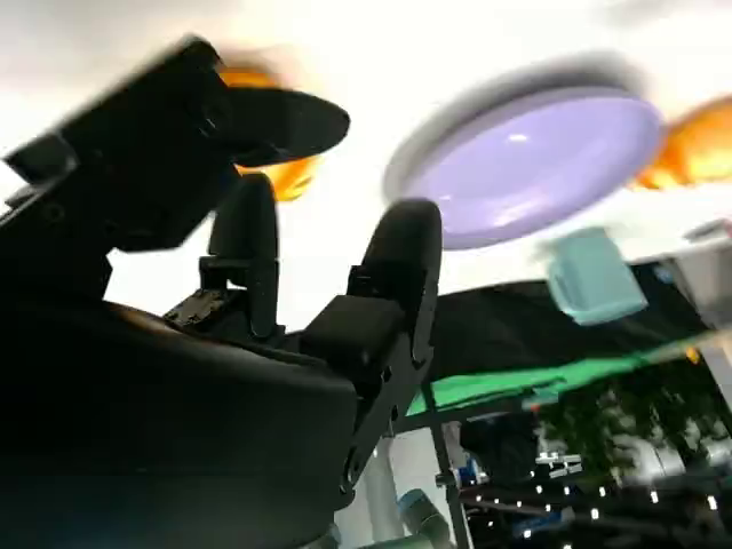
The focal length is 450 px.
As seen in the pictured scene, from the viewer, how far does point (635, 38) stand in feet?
0.811

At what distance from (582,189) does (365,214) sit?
18.6cm

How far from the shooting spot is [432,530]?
1.150m

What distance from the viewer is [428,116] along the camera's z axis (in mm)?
263

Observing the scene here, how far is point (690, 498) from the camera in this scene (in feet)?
12.046

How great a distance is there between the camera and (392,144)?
0.921 feet

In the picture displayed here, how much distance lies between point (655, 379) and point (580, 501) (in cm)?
129.7

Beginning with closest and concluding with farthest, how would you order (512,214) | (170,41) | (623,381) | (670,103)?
(170,41), (670,103), (512,214), (623,381)

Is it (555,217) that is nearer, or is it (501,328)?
(555,217)

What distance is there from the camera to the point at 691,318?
1.113 meters

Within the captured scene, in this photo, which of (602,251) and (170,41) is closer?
(170,41)

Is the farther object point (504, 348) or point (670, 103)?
point (504, 348)

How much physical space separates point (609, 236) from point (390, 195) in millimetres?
335

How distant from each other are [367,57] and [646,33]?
162 millimetres

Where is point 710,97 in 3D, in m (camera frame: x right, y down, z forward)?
(0.249, -0.132, 0.321)

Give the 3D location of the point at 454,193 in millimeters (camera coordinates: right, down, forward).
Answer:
(69, -67, 351)

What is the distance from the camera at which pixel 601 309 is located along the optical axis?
501mm

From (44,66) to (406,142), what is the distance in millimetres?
187

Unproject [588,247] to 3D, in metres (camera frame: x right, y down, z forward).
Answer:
(0.258, -0.037, 0.518)

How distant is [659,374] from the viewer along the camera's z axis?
384.3 cm

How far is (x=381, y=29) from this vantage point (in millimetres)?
200

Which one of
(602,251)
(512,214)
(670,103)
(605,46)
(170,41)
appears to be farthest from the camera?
(602,251)
